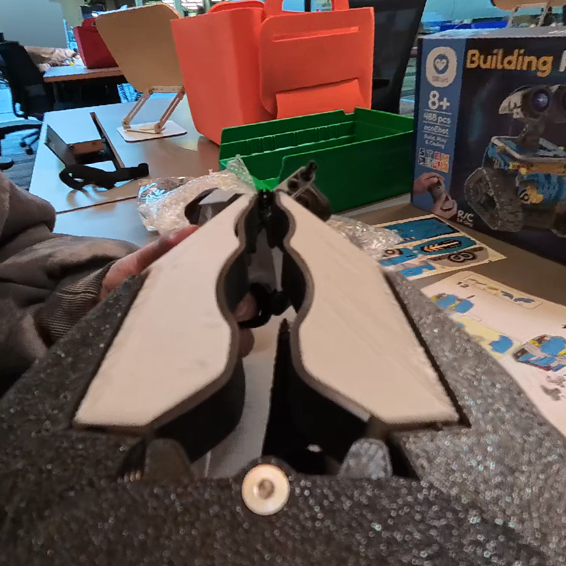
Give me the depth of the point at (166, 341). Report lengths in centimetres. Estimated at 7.9 cm.
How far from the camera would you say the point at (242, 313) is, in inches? Around 8.8 in.
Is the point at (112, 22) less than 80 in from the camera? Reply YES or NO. YES.
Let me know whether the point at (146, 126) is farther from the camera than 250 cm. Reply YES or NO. NO.
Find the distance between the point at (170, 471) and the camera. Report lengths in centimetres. I'd say 6.0 cm.
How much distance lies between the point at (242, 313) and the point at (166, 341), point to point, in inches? That's roughly 5.7 in.
